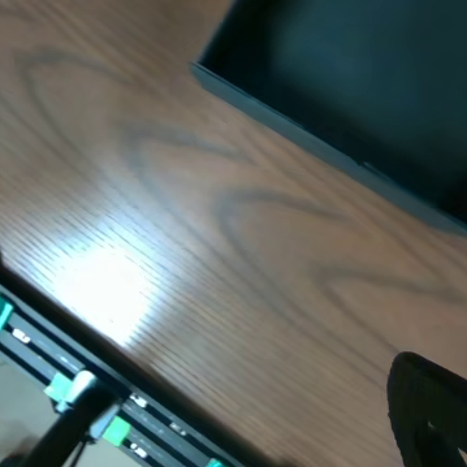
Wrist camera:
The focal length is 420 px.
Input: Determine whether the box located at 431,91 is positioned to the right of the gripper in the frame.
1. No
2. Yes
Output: 2
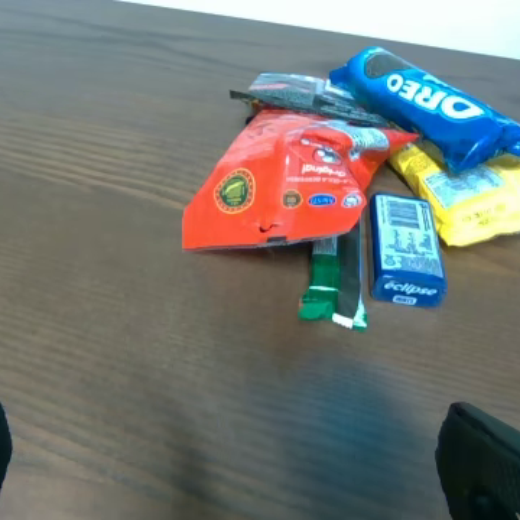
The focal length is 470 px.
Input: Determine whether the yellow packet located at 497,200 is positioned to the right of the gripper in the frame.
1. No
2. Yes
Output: 2
